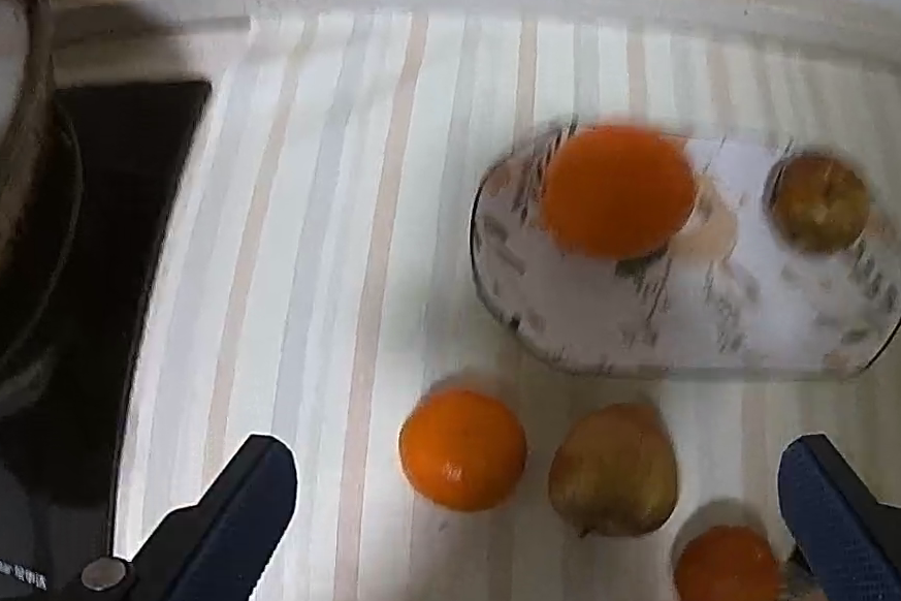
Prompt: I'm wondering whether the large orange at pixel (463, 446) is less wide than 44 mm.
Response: no

